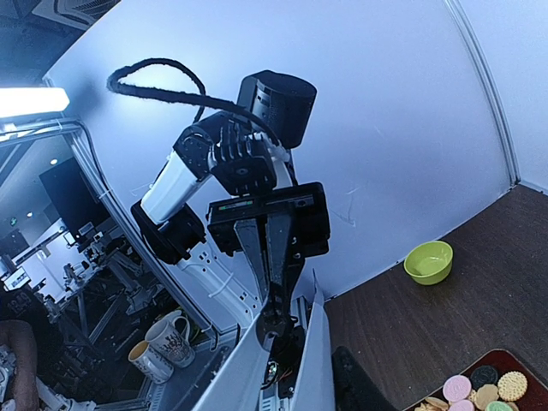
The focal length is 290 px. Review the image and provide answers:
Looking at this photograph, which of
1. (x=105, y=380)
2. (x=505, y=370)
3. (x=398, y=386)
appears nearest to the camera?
(x=505, y=370)

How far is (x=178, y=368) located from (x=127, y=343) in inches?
103.30

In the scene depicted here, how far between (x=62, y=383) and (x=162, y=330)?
2274 millimetres

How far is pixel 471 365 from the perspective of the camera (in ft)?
1.09

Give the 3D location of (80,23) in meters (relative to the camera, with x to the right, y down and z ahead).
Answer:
(-1.661, -1.506, 1.713)

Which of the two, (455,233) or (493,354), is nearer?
(493,354)

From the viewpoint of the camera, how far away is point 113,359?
2.51 m

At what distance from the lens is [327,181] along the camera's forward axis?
0.68m

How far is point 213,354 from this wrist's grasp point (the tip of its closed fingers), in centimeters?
75.7

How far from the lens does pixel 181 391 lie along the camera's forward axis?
635 millimetres

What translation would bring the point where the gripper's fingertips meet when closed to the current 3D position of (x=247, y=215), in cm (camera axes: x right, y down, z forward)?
(-2.5, -4.5, 13.2)

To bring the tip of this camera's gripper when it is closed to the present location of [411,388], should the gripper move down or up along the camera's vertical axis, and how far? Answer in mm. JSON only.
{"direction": "down", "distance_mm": 252}

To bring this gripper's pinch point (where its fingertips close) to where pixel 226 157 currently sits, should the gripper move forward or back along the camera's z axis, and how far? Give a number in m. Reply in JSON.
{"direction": "forward", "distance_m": 0.073}

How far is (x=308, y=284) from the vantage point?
2.527 feet

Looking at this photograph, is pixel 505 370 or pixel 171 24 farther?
pixel 171 24

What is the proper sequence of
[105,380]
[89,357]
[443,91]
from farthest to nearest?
[89,357] → [105,380] → [443,91]

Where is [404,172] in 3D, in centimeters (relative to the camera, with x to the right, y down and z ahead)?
(31.3, -7.6, 67.2)

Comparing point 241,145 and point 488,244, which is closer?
point 241,145

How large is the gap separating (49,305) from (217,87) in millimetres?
3375

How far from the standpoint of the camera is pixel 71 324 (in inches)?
98.91

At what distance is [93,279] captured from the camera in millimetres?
3338

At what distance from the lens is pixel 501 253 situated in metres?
0.49

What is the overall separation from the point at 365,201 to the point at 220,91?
433mm

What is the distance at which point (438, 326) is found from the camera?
1.492 feet

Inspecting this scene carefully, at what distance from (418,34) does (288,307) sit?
691 millimetres

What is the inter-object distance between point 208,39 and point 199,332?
0.80m

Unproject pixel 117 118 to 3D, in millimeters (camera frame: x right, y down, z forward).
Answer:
(-399, -211, 628)
